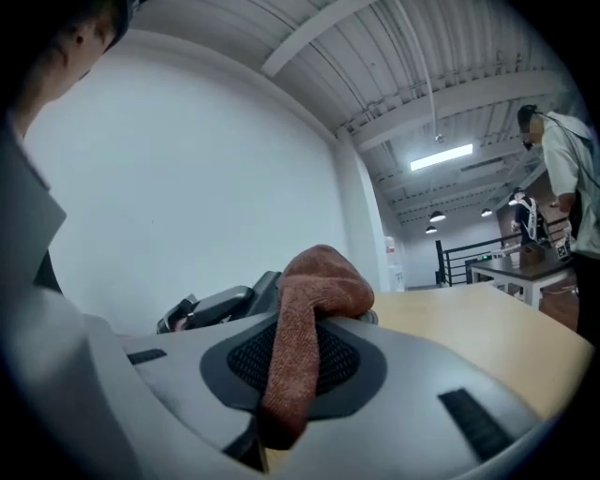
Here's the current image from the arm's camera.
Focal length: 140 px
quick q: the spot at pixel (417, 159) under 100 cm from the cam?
no
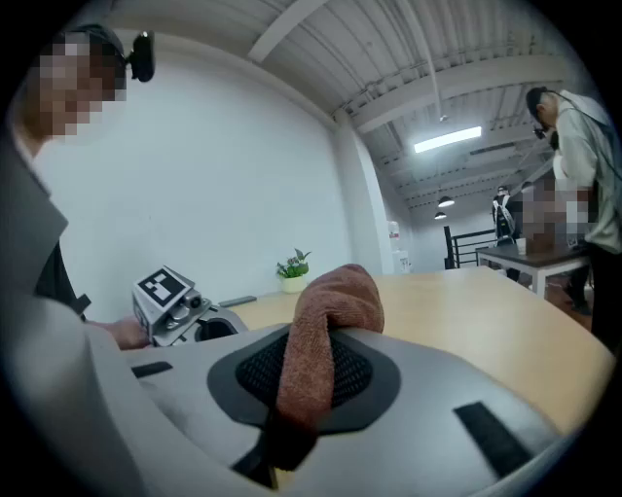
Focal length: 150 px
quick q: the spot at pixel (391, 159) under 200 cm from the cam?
no
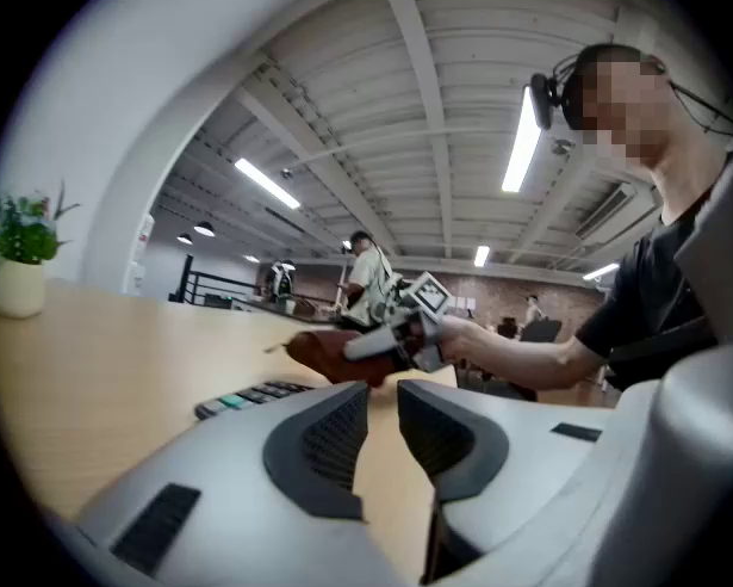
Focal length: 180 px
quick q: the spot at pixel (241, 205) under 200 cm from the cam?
no
